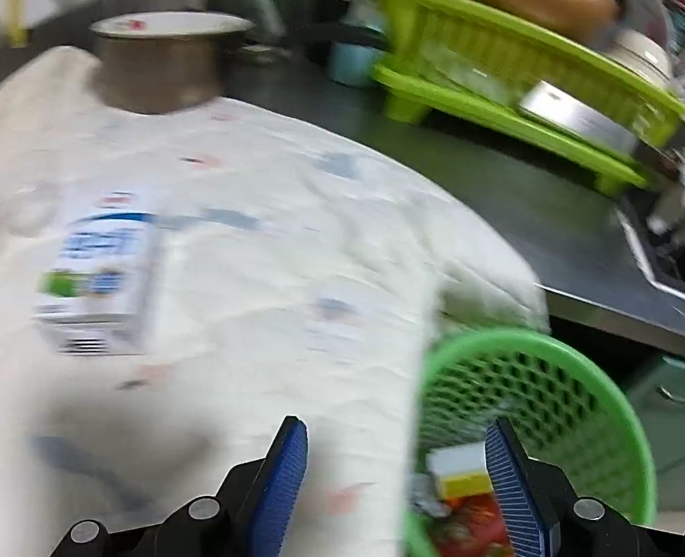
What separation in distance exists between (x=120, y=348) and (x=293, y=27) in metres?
0.54

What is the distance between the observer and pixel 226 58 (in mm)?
414

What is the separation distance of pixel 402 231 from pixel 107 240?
21.7 centimetres

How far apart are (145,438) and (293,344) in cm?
10.4

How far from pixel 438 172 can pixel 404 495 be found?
0.33m

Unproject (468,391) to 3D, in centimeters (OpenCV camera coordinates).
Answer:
(13.4, 12.1, 43.0)

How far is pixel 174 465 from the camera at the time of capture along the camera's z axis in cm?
19.2

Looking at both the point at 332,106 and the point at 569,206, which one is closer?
the point at 569,206

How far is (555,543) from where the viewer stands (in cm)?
6.1

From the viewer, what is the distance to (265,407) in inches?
8.78

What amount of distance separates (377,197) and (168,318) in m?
0.20

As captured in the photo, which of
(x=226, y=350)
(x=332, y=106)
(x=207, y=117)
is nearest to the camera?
(x=226, y=350)

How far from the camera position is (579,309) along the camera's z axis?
0.35 m

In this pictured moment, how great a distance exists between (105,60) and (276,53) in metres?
0.27

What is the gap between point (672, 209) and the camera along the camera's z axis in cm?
40.1

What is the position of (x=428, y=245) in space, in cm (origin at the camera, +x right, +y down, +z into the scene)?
(6.8, -2.7, 33.3)

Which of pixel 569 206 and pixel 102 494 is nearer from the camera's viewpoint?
pixel 102 494

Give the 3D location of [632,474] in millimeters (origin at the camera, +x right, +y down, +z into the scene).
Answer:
(275, 185, 304)

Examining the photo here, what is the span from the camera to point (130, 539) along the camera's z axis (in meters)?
0.07

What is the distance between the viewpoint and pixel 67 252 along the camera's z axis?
21.9 cm

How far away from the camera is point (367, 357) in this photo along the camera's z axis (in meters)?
0.26

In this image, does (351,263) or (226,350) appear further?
(351,263)

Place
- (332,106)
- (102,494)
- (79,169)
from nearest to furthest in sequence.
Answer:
(102,494) < (79,169) < (332,106)
